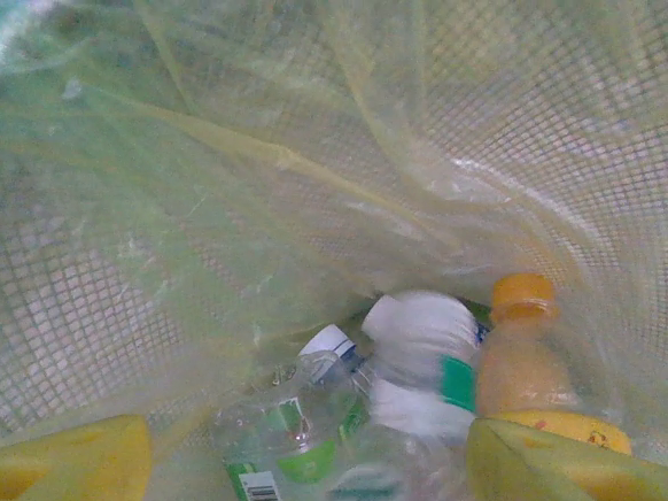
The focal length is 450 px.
Query: Which gripper side, left or right, should face away from the yellow-capped bottle located at (531, 355) for a sideways push, as the camera sees it?
Result: left
Query: When the yellow-capped bottle located at (531, 355) is pulled away from the white cap located at (332, 339), which side of the yellow-capped bottle located at (531, 355) goes first, right or left?
Result: right
